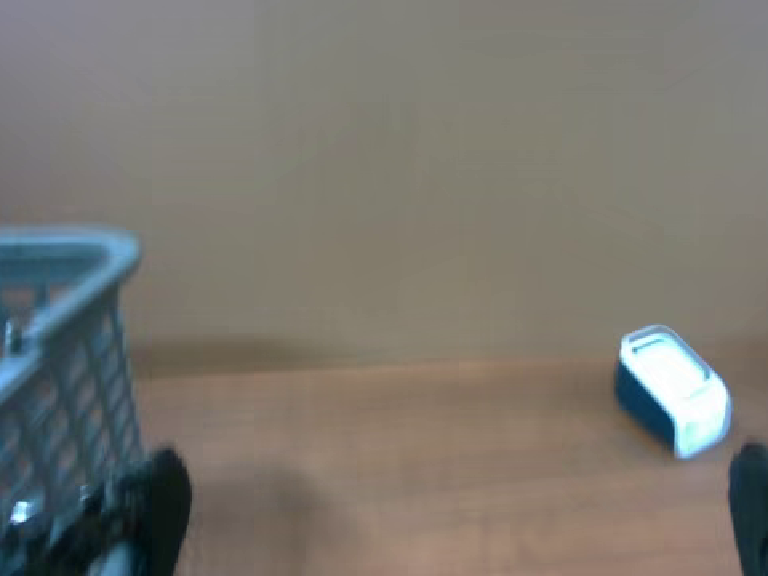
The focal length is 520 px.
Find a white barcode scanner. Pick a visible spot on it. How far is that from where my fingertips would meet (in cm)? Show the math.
Where the fingertips would meet: at (455, 473), depth ≈ 9.5 cm
White barcode scanner: at (671, 389), depth ≈ 57.4 cm
Ahead = object depth - fingertip depth = 57.4 - 9.5 = 47.9 cm
Right of the fingertips ≈ 23.4 cm
Down from the fingertips ≈ 7.7 cm
Distance = √(ahead² + right² + down²) = √(47.9² + 23.4² + 7.7²) = 53.9 cm
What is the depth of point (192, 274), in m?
0.67
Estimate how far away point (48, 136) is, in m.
0.57
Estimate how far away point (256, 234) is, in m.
0.65
